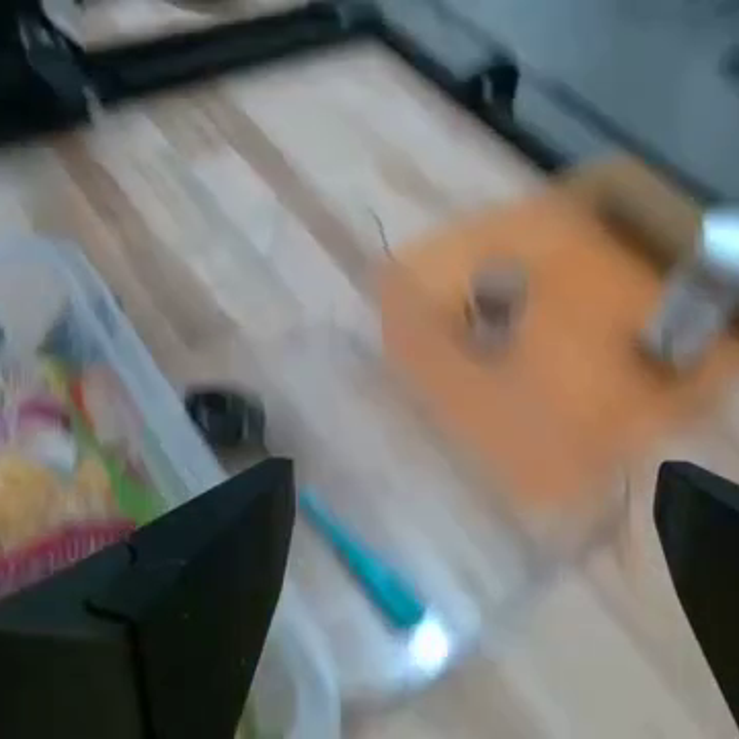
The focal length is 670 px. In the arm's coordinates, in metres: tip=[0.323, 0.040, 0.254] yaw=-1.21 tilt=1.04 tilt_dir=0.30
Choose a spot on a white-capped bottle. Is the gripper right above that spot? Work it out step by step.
White-capped bottle: pixel (727, 265)
Going straight down, the gripper lands: below the image
Offset right in the image ≈ 0.199 m
Offset up in the image ≈ 0.256 m
Image right, in the arm's axes = (cos(yaw), sin(yaw)) = (cos(-1.21), sin(-1.21)) = (0.353, -0.936)
Image up, in the arm's axes = (-sin(yaw), cos(yaw)) = (0.936, 0.353)
Move = offset right × image right + offset up × image up = 0.199 × (0.353, -0.936) + 0.256 × (0.936, 0.353) = (0.310, -0.096) m
Goal = tip + move = (0.323, 0.040) + (0.310, -0.096) = (0.633, -0.056) m
Length of the move = √(0.310² + (-0.096)²) = 0.325 m
Lined up (within 0.02 m)? 0.325 ≥ 0.02, so no
